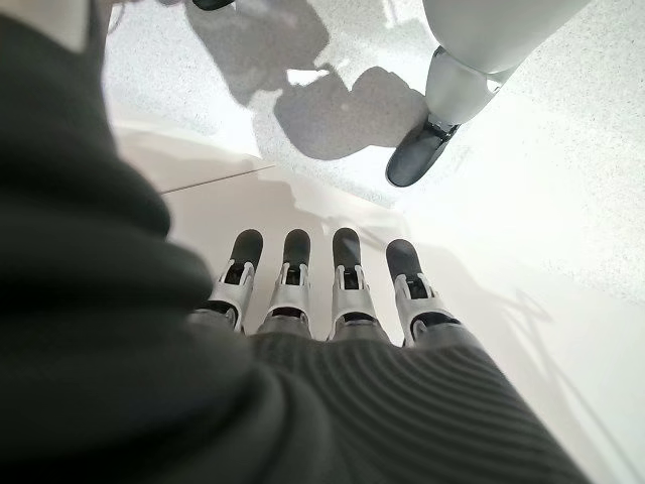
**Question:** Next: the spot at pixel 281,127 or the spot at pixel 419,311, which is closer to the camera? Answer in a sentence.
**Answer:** In the depth comparison of the spot at pixel 281,127 and the spot at pixel 419,311, the closer one is the spot at pixel 419,311.

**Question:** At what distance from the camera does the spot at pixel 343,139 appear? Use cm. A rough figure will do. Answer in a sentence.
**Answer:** The spot at pixel 343,139 is at a depth of 53 centimeters.

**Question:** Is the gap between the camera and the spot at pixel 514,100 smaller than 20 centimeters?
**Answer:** no

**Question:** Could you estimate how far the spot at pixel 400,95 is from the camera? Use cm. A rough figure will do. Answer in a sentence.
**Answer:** Measured from the camera, the spot at pixel 400,95 is 50 centimeters away.

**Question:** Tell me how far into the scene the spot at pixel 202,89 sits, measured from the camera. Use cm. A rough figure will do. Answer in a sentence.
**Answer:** The picture puts the spot at pixel 202,89 at a depth of 54 centimeters.

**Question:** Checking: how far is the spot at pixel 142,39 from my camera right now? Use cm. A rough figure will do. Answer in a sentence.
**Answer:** The estimated depth of the spot at pixel 142,39 from the camera is 52 centimeters.

